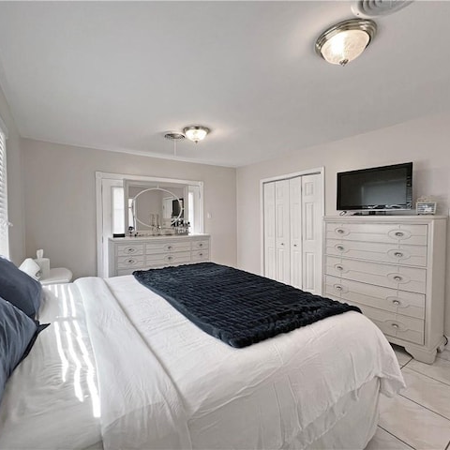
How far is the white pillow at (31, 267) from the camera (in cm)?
244.9
